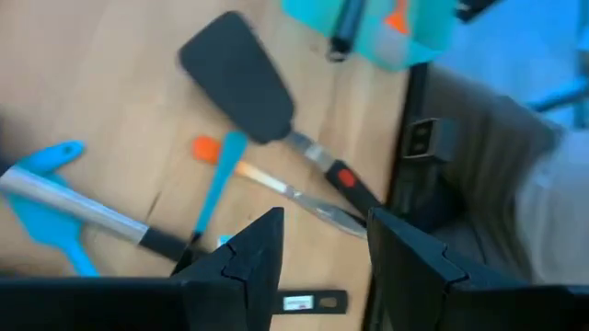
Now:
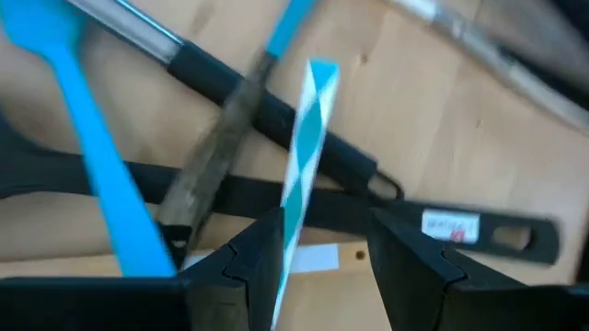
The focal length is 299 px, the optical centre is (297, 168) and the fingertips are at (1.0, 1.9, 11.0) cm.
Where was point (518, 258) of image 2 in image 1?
[329, 313]
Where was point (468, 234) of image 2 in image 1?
[307, 305]
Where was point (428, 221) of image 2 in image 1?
[287, 301]
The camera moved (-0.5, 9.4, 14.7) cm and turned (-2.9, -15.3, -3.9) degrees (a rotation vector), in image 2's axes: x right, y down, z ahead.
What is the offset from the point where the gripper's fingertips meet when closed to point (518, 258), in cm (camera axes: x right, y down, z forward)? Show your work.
Same point in image 1: (329, 313)
Lens distortion: small
Corrected for the turn = (329, 313) rotated by (2.9, 15.3, 3.9) degrees = (402, 308)
Parallax in x = 402 − 518 = -116 px
Pixels from centre = 402 − 297 = 105 px
Depth = (focal length × move right − pixels from centre × move ahead) ÷ parallax = (299 × (-0.5) − 105 × 14.7) ÷ (-116) = (-149.5 − 1543.5) ÷ (-116) = -1693 ÷ (-116) = 14.6 cm
Right of the camera ≈ 11.0 cm
Down from the camera ≈ 4.5 cm
From the fingertips = (right, down, depth) − fingertips = (11.0, 4.5, 14.6) − (1.0, 1.9, 11.0) = (10.0, 2.6, 3.6) cm
Would closing now pinch that exact spot? no
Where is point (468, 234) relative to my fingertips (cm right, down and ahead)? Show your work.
Same point in image 1: (307, 305)
Lens distortion: small
Corrected for the turn = (307, 305) rotated by (2.9, 15.3, 3.9) degrees = (379, 295)
Parallax in x = 379 − 468 = -89 px
Pixels from centre = 379 − 297 = 82 px
Depth = (focal length × move right − pixels from centre × move ahead) ÷ parallax = (299 × (-0.5) − 82 × 14.7) ÷ (-89) = (-149.5 − 1205.4) ÷ (-89) = -1354.9 ÷ (-89) = 15.2 cm
Right of the camera ≈ 8.8 cm
Down from the camera ≈ 3.4 cm
From the fingertips = (right, down, depth) − fingertips = (8.8, 3.4, 15.2) − (1.0, 1.9, 11.0) = (7.8, 1.5, 4.2) cm
Would closing now pinch that exact spot? no
